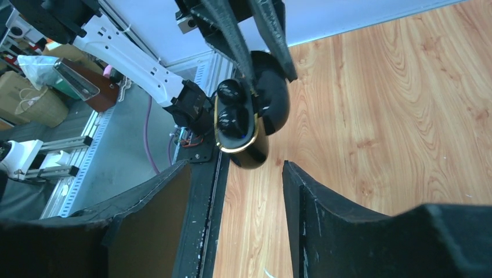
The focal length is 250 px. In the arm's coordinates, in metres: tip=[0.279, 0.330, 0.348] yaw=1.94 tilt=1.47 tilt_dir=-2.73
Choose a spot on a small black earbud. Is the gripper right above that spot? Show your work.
Small black earbud: pixel (232, 119)
Where the gripper would land: (314, 252)
Offset right in the image ~ 0.016 m (measured in the arm's xy plane; from this camera angle, the point appears left of the landing spot)
Offset up in the image ~ 0.005 m
Image right, in the arm's axes = (cos(yaw), sin(yaw)) = (cos(1.94), sin(1.94)) = (-0.361, 0.933)
Image up, in the arm's axes = (-sin(yaw), cos(yaw)) = (-0.933, -0.361)
Move = offset right * image right + offset up * image up = 0.016 * (-0.361, 0.933) + 0.005 * (-0.933, -0.361) = (-0.010, 0.013) m
Goal = tip + move = (0.279, 0.330) + (-0.010, 0.013) = (0.269, 0.343) m
Distance to move = sqrt((-0.010)**2 + 0.013**2) = 0.016 m
Lined up (within 0.02 m)? 0.016 < 0.02, so yes
